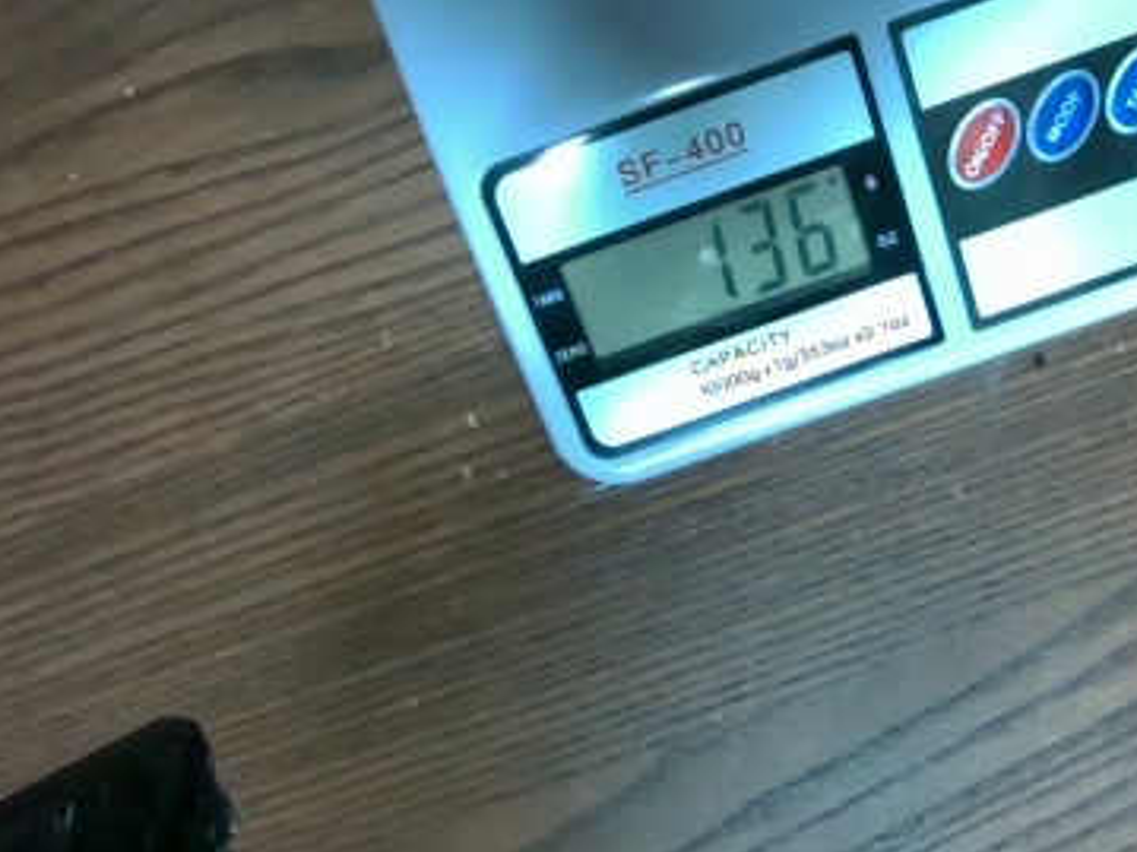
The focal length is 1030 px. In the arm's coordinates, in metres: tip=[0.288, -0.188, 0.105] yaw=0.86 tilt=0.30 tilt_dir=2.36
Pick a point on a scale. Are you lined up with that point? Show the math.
Scale: at (844, 147)
Going straight down, the gripper lands at: (708, 496)
Offset right in the picture: about 0.023 m
Offset up in the picture: about 0.067 m
Picture right, in the arm's axes = (cos(yaw), sin(yaw)) = (cos(0.86), sin(0.86)) = (0.652, 0.758)
Picture up, in the arm's axes = (-sin(yaw), cos(yaw)) = (-0.758, 0.652)
Move = offset right * picture right + offset up * picture up = 0.023 * (0.652, 0.758) + 0.067 * (-0.758, 0.652) = (-0.036, 0.061) m
Goal = tip + move = (0.288, -0.188) + (-0.036, 0.061) = (0.252, -0.127) m
Length of the move = sqrt((-0.036)^2 + 0.061^2) = 0.071 m
Lined up (within 0.02 m)? 0.071 >= 0.02, so no
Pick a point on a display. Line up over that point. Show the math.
Display: at (761, 251)
Going straight down, the gripper lands at: (708, 496)
Offset right in the picture: about 0.009 m
Offset up in the picture: about 0.050 m
Picture right, in the arm's axes = (cos(yaw), sin(yaw)) = (cos(0.86), sin(0.86)) = (0.652, 0.758)
Picture up, in the arm's axes = (-sin(yaw), cos(yaw)) = (-0.758, 0.652)
Move = offset right * picture right + offset up * picture up = 0.009 * (0.652, 0.758) + 0.050 * (-0.758, 0.652) = (-0.032, 0.039) m
Goal = tip + move = (0.288, -0.188) + (-0.032, 0.039) = (0.256, -0.149) m
Length of the move = sqrt((-0.032)^2 + 0.039^2) = 0.050 m
Lined up before moving (within 0.02 m)? 0.050 >= 0.02, so no
